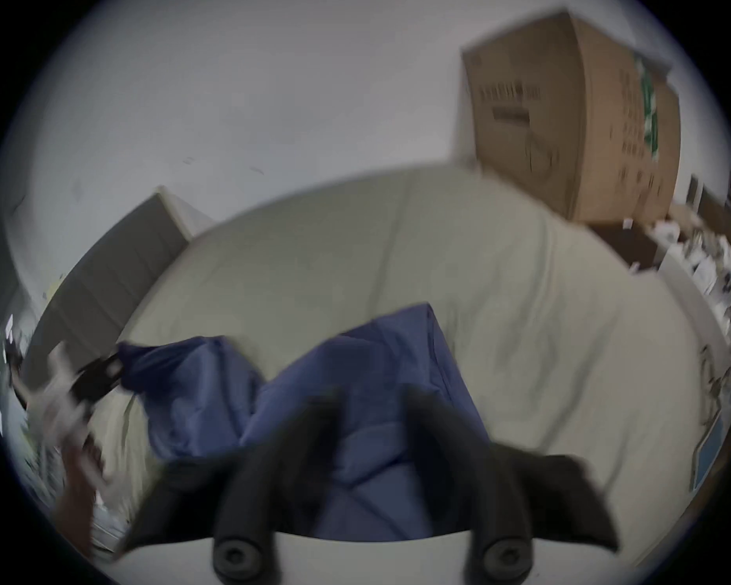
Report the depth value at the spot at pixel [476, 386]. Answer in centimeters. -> 18.1cm
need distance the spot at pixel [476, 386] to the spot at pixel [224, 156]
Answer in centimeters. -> 117.3cm
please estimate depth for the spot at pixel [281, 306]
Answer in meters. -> 0.335m
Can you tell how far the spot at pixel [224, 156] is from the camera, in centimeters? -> 75.8cm
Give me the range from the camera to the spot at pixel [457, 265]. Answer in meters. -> 0.298m
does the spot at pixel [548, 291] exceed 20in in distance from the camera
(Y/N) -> N
